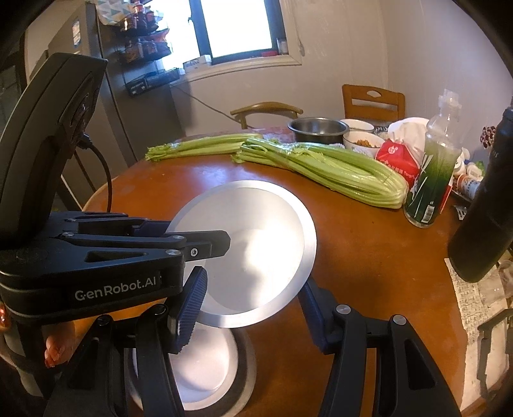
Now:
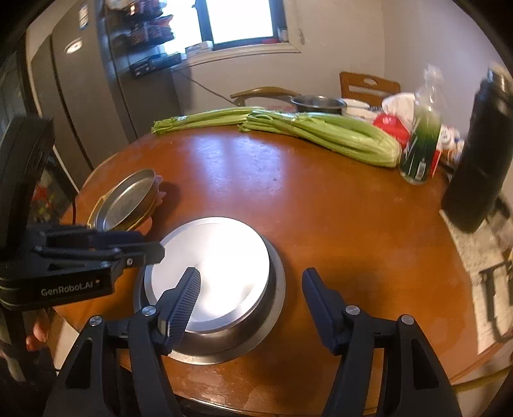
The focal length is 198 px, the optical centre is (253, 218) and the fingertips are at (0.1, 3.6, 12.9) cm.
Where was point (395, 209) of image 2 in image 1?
[397, 254]
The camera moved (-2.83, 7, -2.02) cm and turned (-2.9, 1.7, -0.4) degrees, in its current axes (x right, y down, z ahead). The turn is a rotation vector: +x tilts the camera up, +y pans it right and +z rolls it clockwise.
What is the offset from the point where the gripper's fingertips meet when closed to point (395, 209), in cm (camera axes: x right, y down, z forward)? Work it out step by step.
Same point in image 1: (397, 254)
Lens distortion: too large to triangulate
Depth by eye: about 25.3 cm
Right of the camera: about 22.5 cm
Down from the camera: about -1.5 cm
From the fingertips = (right, down, depth) - fingertips = (22.5, -1.5, 25.3) - (0.1, 3.6, 12.9) = (22.4, -5.1, 12.4) cm
Between the fingers? no
